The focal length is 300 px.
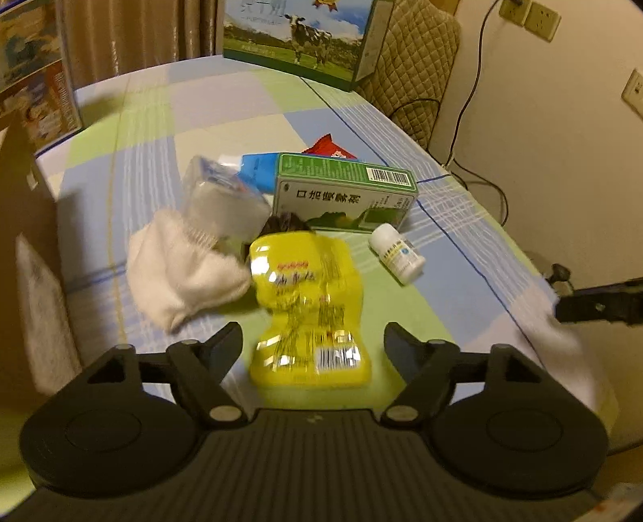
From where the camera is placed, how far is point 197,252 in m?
0.168

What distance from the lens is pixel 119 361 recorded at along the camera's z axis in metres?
0.076

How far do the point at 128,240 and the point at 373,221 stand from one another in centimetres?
21.5

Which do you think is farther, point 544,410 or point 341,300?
point 341,300

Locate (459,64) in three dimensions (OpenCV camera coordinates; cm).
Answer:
(40.7, -57.0, 67.8)

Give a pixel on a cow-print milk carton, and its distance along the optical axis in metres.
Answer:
[297, 34], 0.393 metres

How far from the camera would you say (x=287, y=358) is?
0.577 feet

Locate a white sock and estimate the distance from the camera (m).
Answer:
[180,264], 0.164 m

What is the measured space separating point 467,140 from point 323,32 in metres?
0.582

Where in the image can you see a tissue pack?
(225,196)

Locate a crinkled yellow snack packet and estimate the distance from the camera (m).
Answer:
(305, 304), 0.187 m

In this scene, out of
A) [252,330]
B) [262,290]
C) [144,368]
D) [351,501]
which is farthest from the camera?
[252,330]

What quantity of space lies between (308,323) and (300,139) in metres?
0.240

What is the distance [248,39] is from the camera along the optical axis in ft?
1.402

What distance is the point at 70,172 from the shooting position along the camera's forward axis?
0.249m

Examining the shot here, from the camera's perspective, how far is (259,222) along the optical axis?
19.6 cm

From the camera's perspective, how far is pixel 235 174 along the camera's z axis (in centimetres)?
21.1

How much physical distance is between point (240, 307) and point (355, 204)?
12.0 cm

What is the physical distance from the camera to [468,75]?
67.0 centimetres

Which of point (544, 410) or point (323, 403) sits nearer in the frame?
point (544, 410)

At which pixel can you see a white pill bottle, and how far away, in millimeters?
(398, 252), 234 millimeters

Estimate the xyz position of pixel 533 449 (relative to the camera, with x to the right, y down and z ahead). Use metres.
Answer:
(0.043, 0.038, 0.040)

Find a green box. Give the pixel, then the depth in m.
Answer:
(345, 191), 0.230 m
